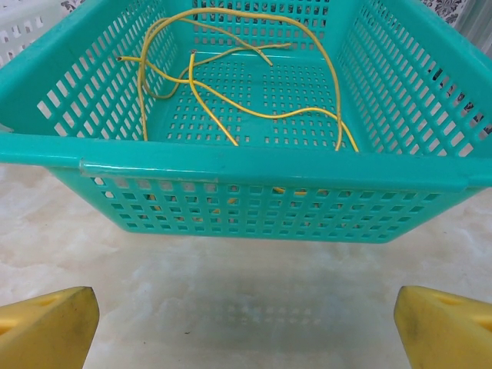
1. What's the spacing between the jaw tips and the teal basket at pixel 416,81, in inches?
About 8.4 inches
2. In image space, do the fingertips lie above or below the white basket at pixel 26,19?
Below
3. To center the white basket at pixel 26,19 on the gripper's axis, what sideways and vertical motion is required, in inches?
Left 8.1 inches and up 3.6 inches
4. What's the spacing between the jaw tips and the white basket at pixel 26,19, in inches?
About 13.3 inches
